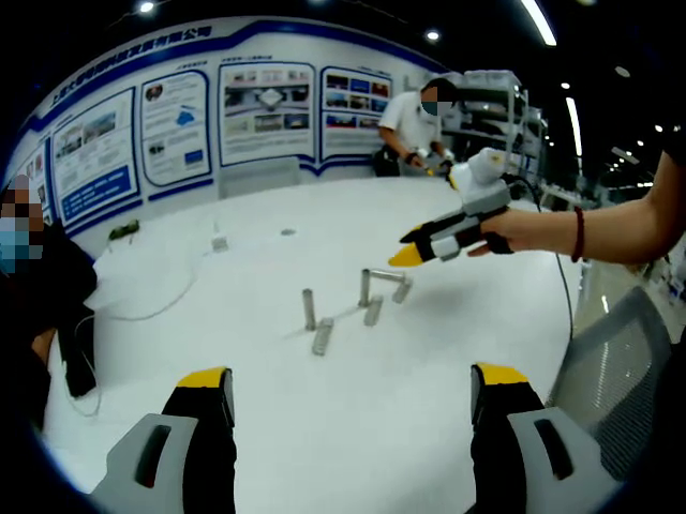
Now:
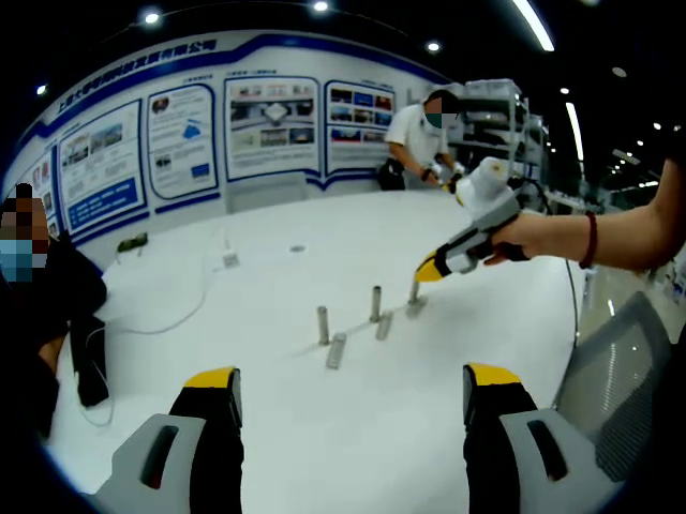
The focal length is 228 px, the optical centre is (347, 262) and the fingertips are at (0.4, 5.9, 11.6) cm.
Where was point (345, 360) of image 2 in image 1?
[332, 346]
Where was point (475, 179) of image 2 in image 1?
[473, 165]
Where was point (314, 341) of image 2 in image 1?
[301, 325]
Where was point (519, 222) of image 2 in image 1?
[508, 214]
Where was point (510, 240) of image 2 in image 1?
[498, 231]
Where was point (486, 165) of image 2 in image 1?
[484, 155]
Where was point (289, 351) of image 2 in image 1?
[277, 336]
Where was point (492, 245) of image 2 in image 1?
[480, 233]
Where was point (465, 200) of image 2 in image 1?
[459, 184]
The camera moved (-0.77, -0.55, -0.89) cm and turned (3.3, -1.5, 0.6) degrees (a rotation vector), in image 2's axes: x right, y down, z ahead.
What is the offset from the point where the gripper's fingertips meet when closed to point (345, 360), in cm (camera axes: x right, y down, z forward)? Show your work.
Same point in image 1: (332, 346)
Lens distortion: small
With the camera's turn undone = (332, 346) rotated by (-3.3, 1.5, -0.6) degrees = (339, 361)
Shift in x = 339 - 345 = -6 px, too small to triangulate
Depth by eye ≈ 26.5 cm
Right of the camera ≈ -0.3 cm
Down from the camera ≈ 12.3 cm
From the fingertips = (right, down, depth) - fingertips = (-0.3, 12.3, 26.5) - (0.4, 5.9, 11.6) = (-0.7, 6.4, 14.9) cm
Between the fingers? no
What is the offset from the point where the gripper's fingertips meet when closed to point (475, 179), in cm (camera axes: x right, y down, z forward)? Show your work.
Same point in image 1: (473, 165)
Lens distortion: too large to triangulate
Depth by eye ≈ 21.4 cm
Right of the camera ≈ 14.3 cm
Down from the camera ≈ -9.3 cm
From the fingertips = (right, down, depth) - fingertips = (14.3, -9.3, 21.4) - (0.4, 5.9, 11.6) = (13.9, -15.2, 9.8) cm
Between the fingers? no
